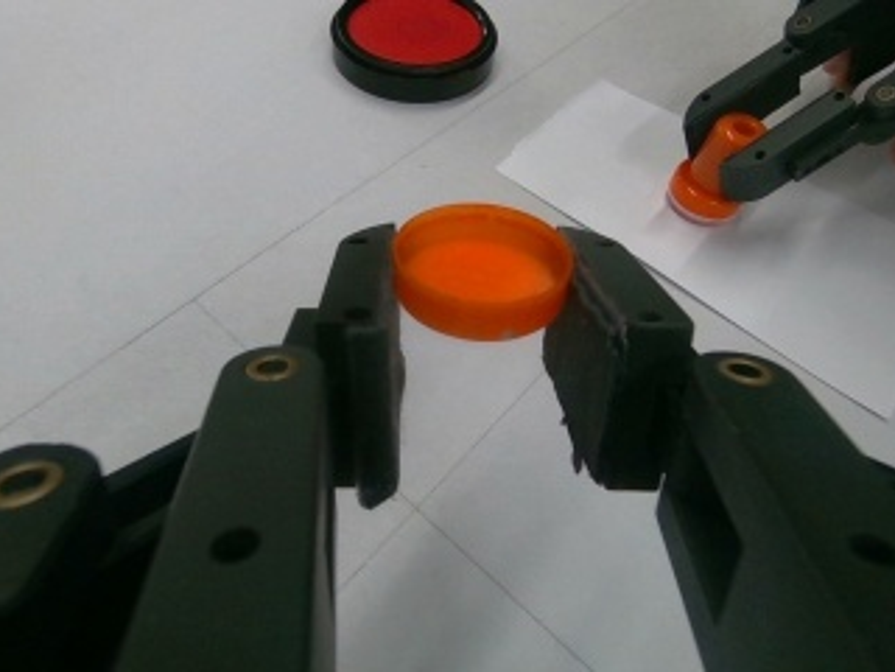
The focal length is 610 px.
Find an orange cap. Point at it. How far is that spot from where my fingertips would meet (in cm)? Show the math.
Where the fingertips would meet: at (460, 309), depth ≈ 10.8 cm
Orange cap: at (697, 203), depth ≈ 21.2 cm
Forward = object depth − fingertip depth = 21.2 − 10.8 = 10.4 cm
Right of the fingertips ≈ 8.8 cm
Down from the fingertips ≈ -4.2 cm
Distance = √(forward² + right² + down²) = √(10.4² + 8.8² + (-4.2)²) = 14.3 cm
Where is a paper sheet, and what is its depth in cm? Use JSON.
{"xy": [823, 275], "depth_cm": 20.8}
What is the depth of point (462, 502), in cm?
15.5
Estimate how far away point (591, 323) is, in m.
0.091
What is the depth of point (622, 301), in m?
0.087
